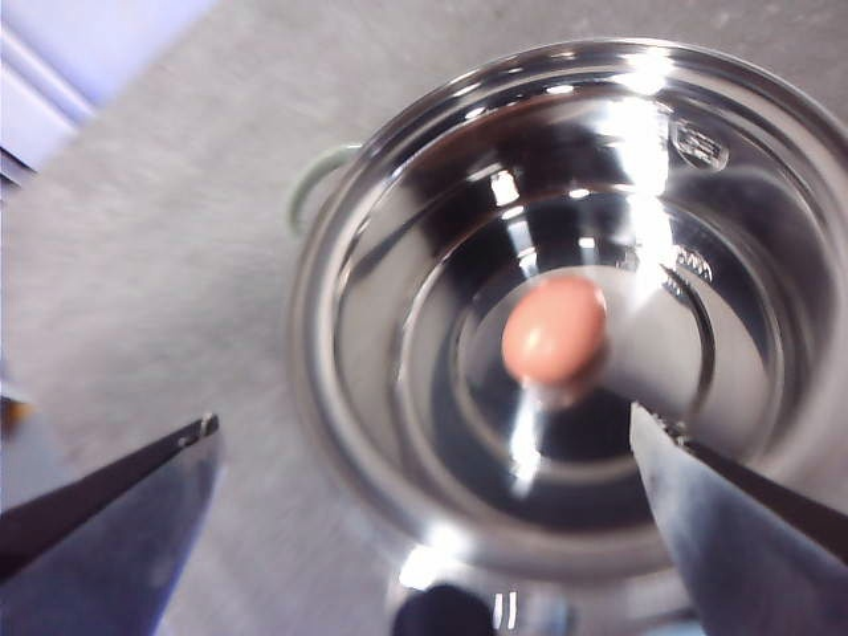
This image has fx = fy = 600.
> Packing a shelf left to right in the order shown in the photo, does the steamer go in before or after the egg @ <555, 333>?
before
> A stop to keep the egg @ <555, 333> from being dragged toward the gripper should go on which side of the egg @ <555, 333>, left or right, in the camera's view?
left
